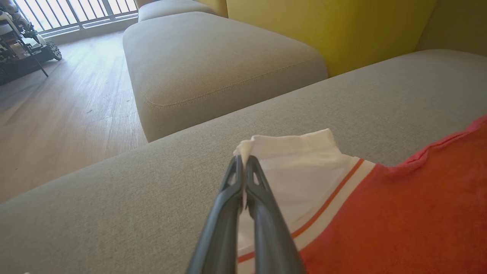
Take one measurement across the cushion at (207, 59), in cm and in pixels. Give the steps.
Physical size ~ 50.5 cm
Opposite edges: (132, 86), (278, 34)
Apparent size = sqrt((278 - 132)**2 + (86 - 34)**2) = 155 px
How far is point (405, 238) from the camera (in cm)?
14.1
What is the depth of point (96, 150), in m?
0.774
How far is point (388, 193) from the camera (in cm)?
16.7
